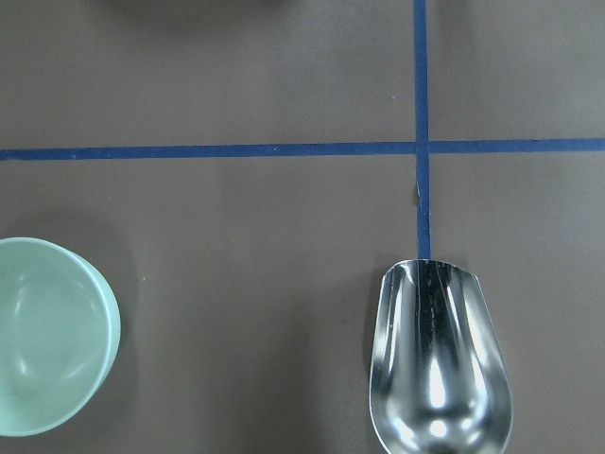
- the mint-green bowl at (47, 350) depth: 34.8 cm.
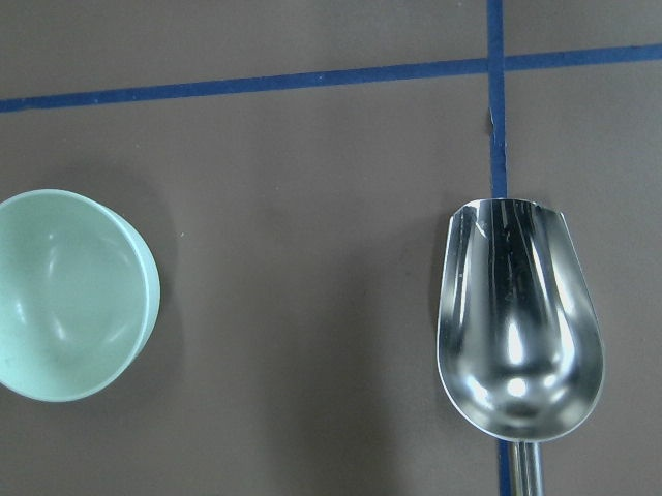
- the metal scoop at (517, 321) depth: 30.0 cm.
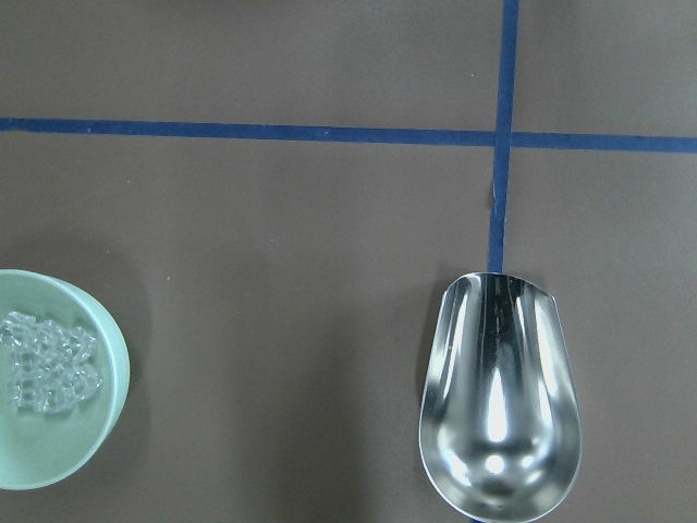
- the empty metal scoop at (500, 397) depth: 31.7 cm.
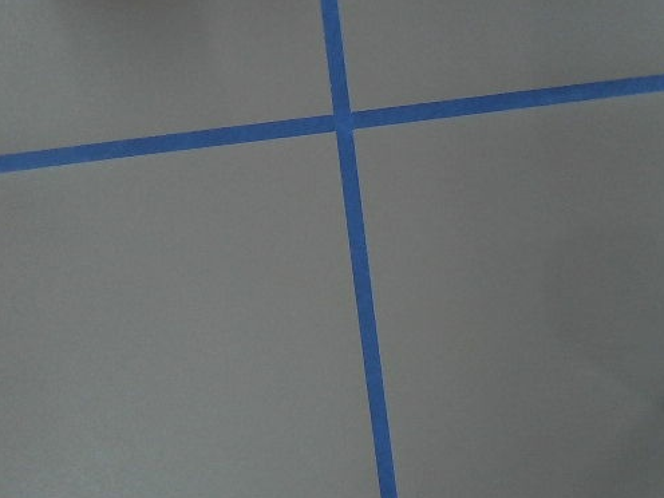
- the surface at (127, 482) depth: 37.7 cm.
